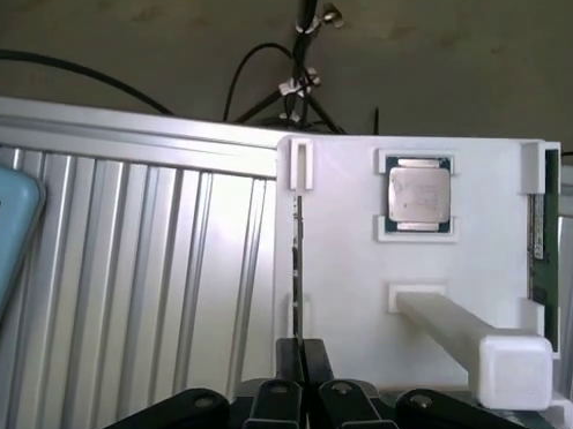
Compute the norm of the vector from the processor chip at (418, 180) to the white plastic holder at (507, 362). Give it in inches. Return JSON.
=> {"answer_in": 6}
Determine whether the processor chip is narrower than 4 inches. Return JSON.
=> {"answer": true}
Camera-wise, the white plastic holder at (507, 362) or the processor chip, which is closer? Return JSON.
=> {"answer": "white plastic holder"}
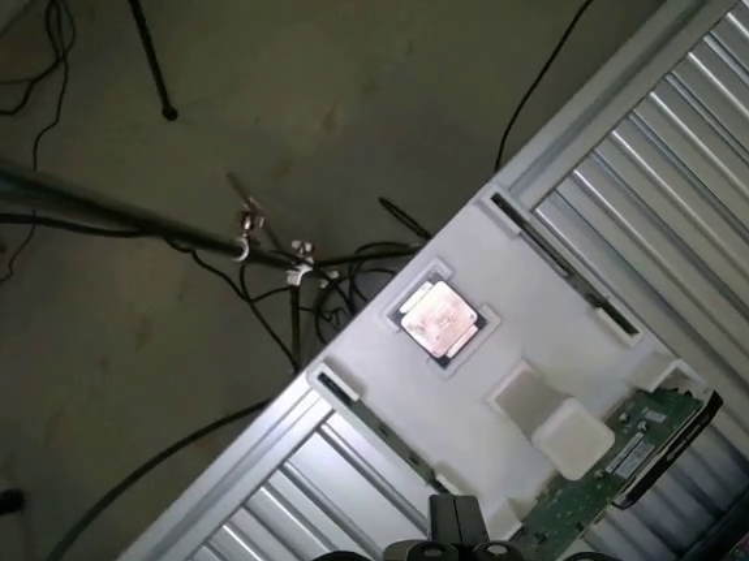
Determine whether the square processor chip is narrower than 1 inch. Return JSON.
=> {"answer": false}
